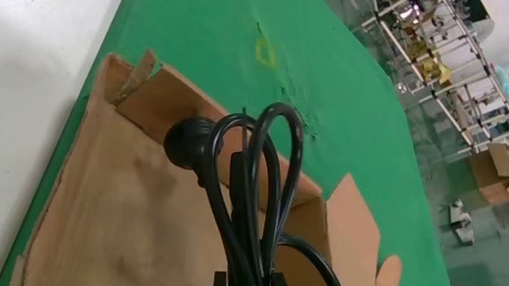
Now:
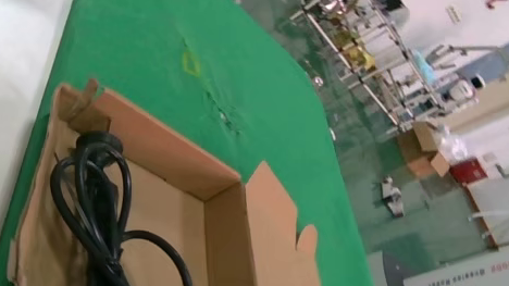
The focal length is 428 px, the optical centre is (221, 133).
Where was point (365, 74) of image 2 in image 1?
[439, 88]
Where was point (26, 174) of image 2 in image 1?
[56, 165]
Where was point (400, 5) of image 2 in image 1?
[485, 16]
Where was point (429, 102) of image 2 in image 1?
[507, 124]
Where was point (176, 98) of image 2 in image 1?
[246, 90]
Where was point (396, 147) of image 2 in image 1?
[468, 169]
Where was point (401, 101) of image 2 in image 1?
[478, 120]
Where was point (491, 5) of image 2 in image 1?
out of view
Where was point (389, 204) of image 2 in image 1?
[458, 231]
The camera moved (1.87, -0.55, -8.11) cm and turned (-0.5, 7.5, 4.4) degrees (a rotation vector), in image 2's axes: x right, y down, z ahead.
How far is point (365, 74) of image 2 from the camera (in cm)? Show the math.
Match in image 1: (439, 88)
Lens distortion: small
With the camera's turn undone = (439, 88) rotated by (0.5, -7.5, -4.4) degrees = (369, 73)
Disparity in x = 369 − 365 = 4 px, too small to triangulate
Estimated depth ≈ 500.3 cm
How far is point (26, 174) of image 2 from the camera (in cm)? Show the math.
Match in image 1: (56, 165)
Lens distortion: small
With the camera's turn undone = (56, 165) rotated by (0.5, -7.5, -4.4) degrees = (-9, 179)
Disparity in x = -9 − 26 = -35 px
Pixels from centre = -9 − 221 = -230 px
Depth = (focal length × move right − pixels from centre × move ahead) ÷ disparity = (428 × 1.87 − (-230) × (-8.11)) ÷ (-35) = (800.36 − 1865.3) ÷ (-35) = -1064.94 ÷ (-35) = 30.4 cm
